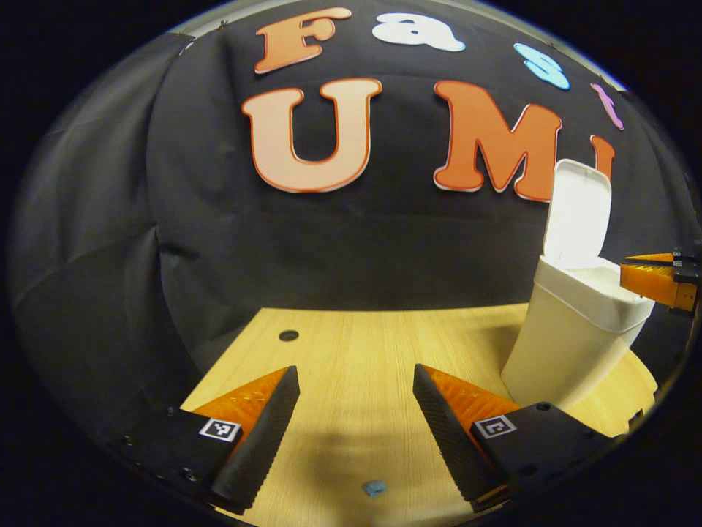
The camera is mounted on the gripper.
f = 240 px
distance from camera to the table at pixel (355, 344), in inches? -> Estimated at 18.0in.
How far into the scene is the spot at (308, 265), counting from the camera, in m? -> The spot at (308, 265) sits about 0.532m away.
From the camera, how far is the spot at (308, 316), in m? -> 0.559m or so.
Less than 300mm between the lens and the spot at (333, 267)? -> No.
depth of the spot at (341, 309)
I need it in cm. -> Depth: 58.4cm.
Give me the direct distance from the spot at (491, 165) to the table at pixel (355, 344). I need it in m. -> About 0.524m apart.
